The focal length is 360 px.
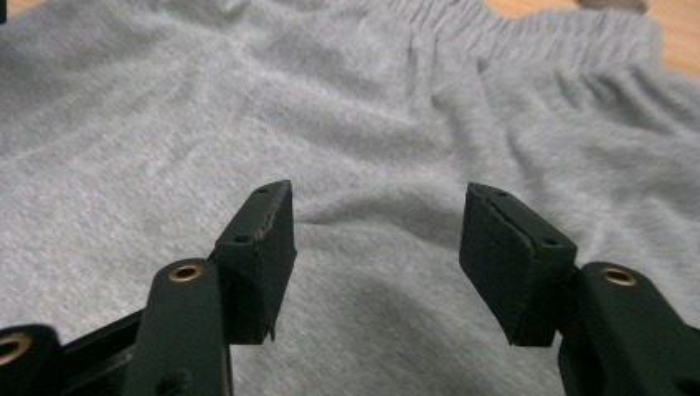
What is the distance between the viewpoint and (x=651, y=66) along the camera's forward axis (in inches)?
6.43

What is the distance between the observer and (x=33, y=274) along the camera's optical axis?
14.7 cm

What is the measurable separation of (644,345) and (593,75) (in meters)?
0.161

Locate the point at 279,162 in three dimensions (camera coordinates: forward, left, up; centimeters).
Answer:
(17.6, 3.4, 1.7)

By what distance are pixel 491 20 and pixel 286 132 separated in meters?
0.136

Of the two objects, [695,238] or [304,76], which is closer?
[695,238]

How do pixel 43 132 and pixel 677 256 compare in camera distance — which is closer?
pixel 677 256

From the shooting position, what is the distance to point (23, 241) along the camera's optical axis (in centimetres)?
15.5

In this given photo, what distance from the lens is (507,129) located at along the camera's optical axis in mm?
169

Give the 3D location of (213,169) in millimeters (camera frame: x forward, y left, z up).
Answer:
(174, 66, 14)

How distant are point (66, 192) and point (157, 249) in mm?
60

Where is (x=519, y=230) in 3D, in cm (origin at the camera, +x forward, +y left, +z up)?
(7.6, -3.6, -0.7)

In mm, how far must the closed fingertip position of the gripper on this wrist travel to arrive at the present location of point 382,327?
48

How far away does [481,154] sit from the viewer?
16.3 cm

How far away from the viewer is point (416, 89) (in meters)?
0.184

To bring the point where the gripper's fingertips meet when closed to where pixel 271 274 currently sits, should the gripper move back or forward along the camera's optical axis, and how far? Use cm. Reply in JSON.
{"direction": "back", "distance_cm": 3.3}

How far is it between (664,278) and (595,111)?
0.254 feet

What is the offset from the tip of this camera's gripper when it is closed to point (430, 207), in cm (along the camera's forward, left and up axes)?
(4.4, -2.6, 0.2)

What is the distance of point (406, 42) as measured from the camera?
0.198 metres

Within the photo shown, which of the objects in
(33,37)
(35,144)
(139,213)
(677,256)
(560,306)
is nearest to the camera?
(560,306)

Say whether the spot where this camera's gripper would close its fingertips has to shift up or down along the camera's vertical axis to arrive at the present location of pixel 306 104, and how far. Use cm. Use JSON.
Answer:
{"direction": "up", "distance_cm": 5.6}

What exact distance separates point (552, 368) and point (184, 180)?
0.167 m

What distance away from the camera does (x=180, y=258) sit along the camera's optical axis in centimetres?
14.9

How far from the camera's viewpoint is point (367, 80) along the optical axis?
189 millimetres

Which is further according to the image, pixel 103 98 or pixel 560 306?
pixel 103 98

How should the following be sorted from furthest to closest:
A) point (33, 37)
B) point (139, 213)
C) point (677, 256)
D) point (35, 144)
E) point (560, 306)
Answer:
point (33, 37) > point (35, 144) > point (139, 213) > point (677, 256) > point (560, 306)

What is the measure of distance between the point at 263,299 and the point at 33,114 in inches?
8.27
